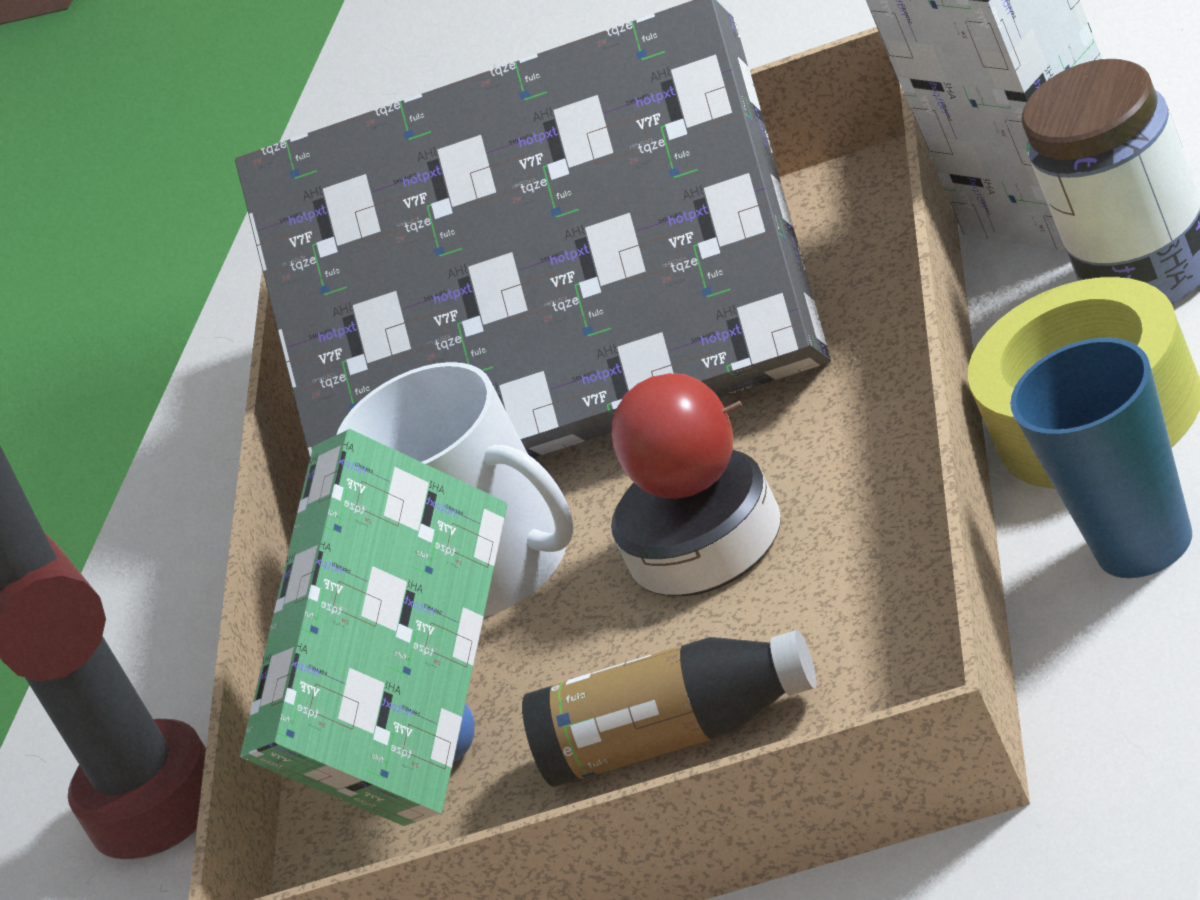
camera range to the bottle at (660, 703): 2.04m
camera range to the box at (542, 234): 2.28m
estimated depth of the can at (698, 531): 2.15m
the spot at pixel (311, 492)–the box at (542, 234) distance: 0.27m
the spot at pixel (425, 377) camera depth: 2.24m
larger camera distance the spot at pixel (202, 599) or the spot at pixel (738, 768): The spot at pixel (202, 599)
